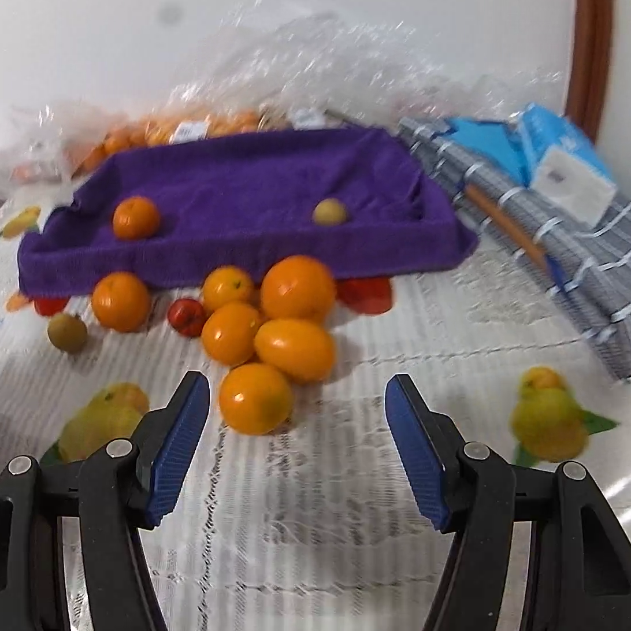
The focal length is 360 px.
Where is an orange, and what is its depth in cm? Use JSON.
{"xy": [255, 397], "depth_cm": 15.3}
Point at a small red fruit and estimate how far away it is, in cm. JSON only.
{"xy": [185, 314], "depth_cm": 20.4}
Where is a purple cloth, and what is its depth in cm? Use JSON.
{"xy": [236, 199], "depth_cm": 32.4}
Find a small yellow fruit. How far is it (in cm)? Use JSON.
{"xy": [329, 212], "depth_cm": 26.6}
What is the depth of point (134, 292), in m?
0.211
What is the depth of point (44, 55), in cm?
40.6
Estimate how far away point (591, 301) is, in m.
0.174
